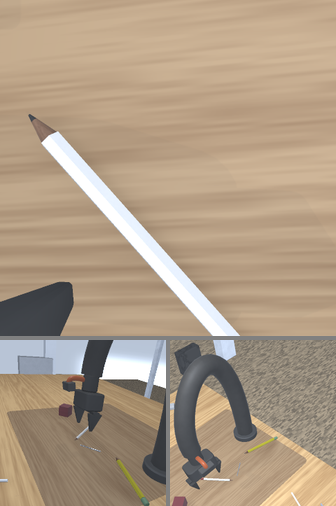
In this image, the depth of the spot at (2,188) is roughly 0.138 m.
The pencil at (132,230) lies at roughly 0.121 m from the camera.
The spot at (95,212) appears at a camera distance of 0.131 m.
